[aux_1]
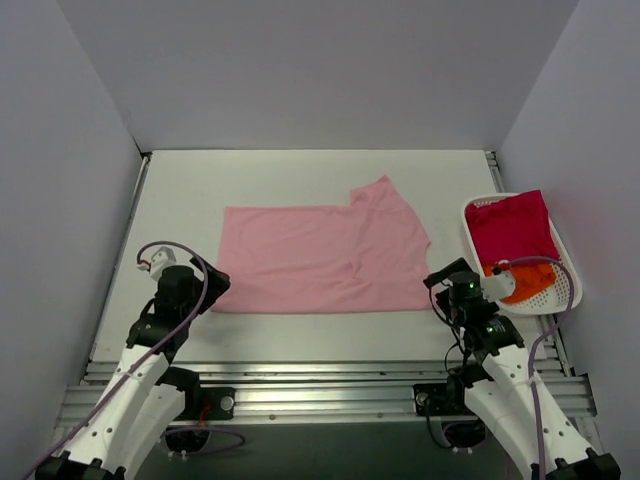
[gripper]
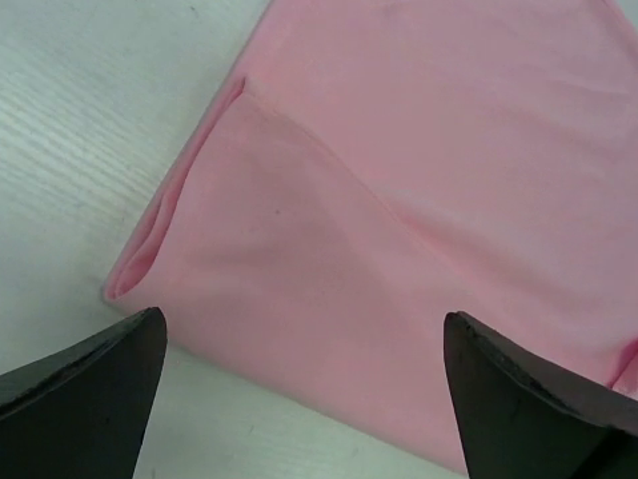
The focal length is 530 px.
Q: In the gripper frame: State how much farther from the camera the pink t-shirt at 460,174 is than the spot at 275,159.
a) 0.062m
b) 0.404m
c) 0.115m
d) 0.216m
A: a)
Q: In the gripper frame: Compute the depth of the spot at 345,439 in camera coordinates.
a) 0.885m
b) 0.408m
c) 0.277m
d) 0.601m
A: c)
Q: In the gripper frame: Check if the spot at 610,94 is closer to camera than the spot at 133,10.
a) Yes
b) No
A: b)
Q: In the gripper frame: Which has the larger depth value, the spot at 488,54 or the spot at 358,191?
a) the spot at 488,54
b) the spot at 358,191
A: a)
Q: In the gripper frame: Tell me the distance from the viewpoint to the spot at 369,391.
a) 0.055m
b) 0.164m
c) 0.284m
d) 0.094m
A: c)
